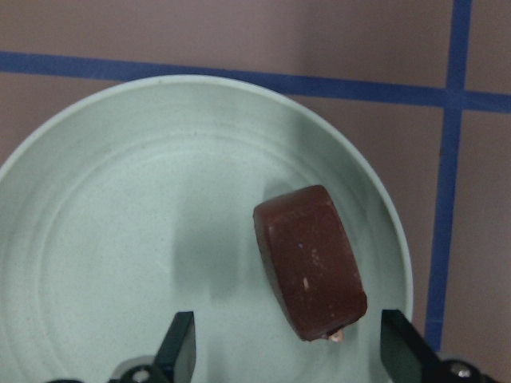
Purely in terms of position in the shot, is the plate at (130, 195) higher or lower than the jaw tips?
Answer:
The plate at (130, 195) is higher in the shot.
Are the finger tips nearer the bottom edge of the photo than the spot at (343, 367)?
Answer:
No.
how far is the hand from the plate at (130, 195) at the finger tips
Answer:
It's 9.5 centimetres.
